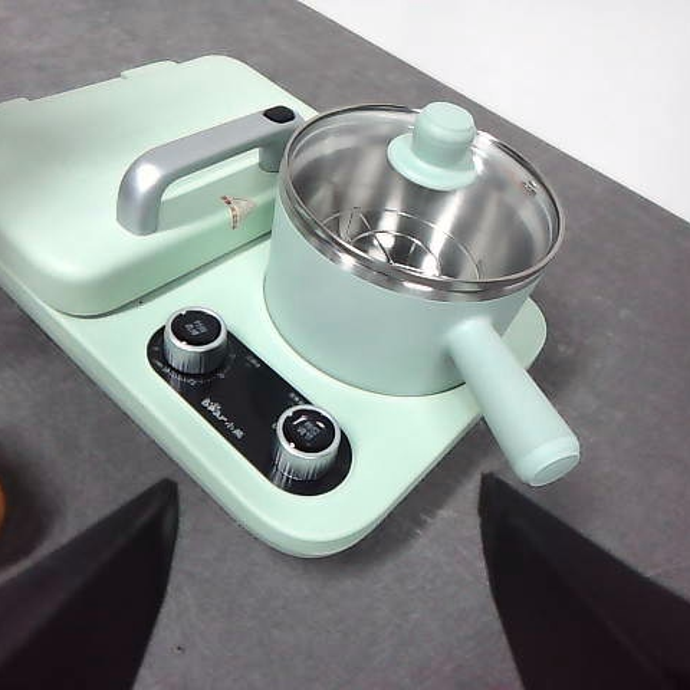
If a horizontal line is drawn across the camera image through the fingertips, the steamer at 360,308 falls above it.
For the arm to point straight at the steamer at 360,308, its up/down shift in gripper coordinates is 0.030m down.
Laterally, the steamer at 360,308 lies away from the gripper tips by 0.016m right.
